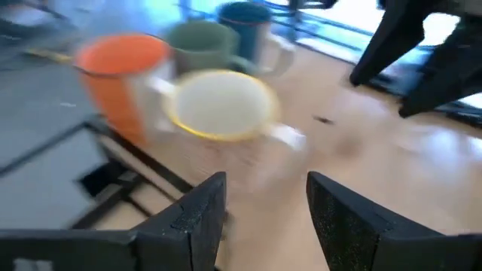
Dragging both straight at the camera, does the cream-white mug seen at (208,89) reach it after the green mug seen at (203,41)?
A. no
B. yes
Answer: A. no
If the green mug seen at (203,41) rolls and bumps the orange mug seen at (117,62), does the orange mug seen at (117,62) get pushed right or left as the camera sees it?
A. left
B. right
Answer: A. left
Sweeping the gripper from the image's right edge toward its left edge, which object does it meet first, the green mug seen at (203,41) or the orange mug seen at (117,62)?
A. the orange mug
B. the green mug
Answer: B. the green mug
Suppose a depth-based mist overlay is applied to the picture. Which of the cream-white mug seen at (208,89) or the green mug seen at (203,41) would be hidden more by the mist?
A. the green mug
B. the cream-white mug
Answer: A. the green mug
